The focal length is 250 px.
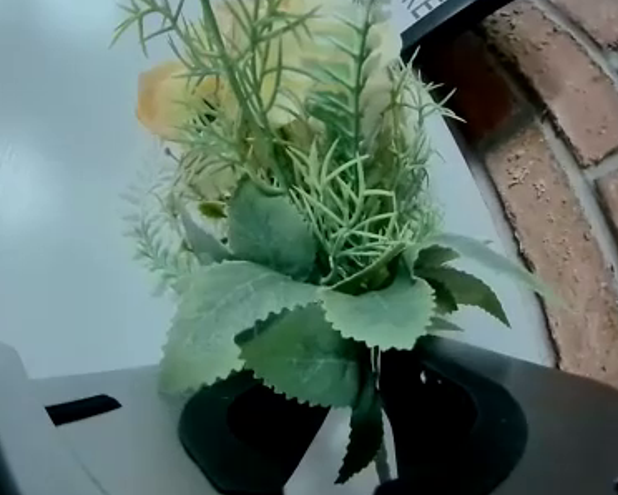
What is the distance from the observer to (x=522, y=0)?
0.305 ft

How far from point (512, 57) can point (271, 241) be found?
0.213m

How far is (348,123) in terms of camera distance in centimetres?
8.3

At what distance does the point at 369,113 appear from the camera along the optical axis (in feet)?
0.264

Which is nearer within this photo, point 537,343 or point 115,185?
point 115,185

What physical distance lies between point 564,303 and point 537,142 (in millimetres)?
109

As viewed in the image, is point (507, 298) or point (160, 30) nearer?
point (507, 298)

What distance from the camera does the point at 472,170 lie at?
16.0 cm

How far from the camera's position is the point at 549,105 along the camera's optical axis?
0.103 metres

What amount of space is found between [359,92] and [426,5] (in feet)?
0.322

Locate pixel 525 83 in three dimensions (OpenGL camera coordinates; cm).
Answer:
(15.1, 11.2, -11.3)

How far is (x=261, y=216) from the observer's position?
96 mm

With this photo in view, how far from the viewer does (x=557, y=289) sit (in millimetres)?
115

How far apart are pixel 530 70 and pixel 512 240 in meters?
0.126

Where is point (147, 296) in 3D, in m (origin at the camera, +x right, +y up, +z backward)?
(-0.067, -0.021, -0.098)

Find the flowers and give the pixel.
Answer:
(293, 203)

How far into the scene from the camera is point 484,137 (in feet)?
0.487

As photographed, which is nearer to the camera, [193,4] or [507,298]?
[507,298]
